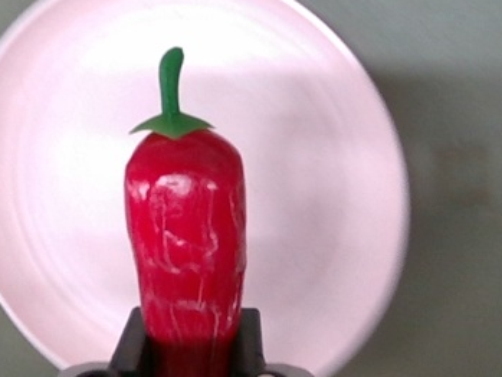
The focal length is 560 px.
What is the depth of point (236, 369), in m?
0.127
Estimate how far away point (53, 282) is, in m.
0.265
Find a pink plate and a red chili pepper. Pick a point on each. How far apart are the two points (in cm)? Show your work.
Pink plate: at (66, 81), depth ≈ 25.2 cm
Red chili pepper: at (184, 173), depth ≈ 12.4 cm
Offset across the image ≈ 7.1 cm
Depth offset = 25.2 - 12.4 = 12.8 cm
Straight-line distance = √(offset across the image² + depth offset²) = √(7.1² + 12.8²) = 14.6 cm
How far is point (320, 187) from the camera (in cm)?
23.6
